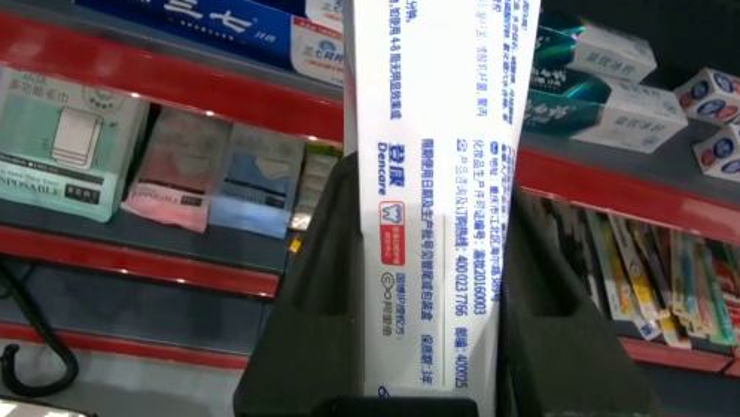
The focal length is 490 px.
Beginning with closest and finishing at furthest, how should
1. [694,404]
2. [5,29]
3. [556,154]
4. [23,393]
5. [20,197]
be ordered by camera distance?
[5,29] < [556,154] < [20,197] < [23,393] < [694,404]

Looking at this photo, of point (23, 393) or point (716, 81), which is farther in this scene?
point (23, 393)

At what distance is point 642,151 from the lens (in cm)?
47.1

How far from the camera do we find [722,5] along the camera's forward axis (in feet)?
2.066

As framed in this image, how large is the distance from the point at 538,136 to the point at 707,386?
120.9 cm

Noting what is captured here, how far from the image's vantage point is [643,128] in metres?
0.444

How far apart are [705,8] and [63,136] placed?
0.871m

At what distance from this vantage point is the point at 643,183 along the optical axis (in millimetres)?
456

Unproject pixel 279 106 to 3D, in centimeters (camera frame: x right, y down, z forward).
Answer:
(-7.4, -8.0, 38.4)

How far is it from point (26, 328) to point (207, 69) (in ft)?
2.854

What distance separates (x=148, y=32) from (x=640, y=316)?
0.898m

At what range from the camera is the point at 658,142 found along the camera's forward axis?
461mm

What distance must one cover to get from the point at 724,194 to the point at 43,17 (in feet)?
1.993

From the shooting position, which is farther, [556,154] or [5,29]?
[556,154]

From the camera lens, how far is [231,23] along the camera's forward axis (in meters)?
0.351

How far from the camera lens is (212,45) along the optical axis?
1.222 ft

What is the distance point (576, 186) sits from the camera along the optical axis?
45.0cm

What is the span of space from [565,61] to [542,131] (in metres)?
0.090

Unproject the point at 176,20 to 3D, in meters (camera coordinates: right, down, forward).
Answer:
(-0.144, -0.138, 0.353)

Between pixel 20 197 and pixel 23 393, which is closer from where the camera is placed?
pixel 20 197

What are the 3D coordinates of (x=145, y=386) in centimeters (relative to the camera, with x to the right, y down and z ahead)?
(-48.3, 37.9, 105.9)

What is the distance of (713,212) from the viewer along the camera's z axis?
0.481 metres

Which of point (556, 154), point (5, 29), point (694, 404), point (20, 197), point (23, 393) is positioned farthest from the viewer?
point (694, 404)
